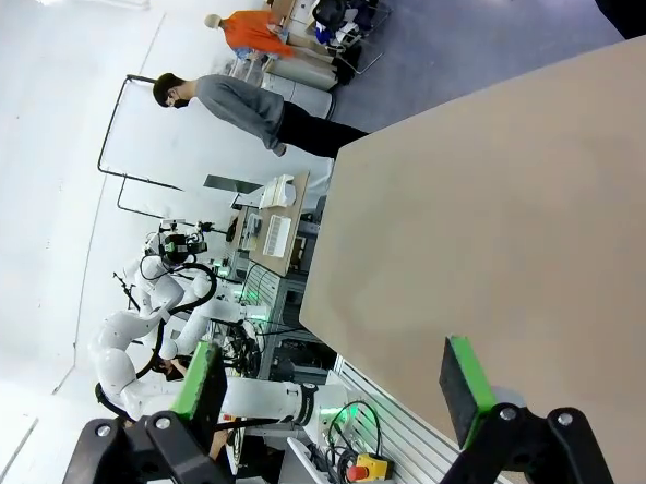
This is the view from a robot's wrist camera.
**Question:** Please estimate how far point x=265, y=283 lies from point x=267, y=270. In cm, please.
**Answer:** 9.0 cm

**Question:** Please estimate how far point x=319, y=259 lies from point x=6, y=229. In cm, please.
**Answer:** 420.4 cm

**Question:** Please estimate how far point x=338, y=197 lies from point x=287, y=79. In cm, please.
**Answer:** 334.7 cm

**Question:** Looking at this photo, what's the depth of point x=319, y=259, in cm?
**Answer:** 123.8 cm

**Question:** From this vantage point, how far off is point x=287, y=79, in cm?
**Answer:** 407.6 cm

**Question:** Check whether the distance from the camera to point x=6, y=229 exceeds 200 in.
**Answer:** nope

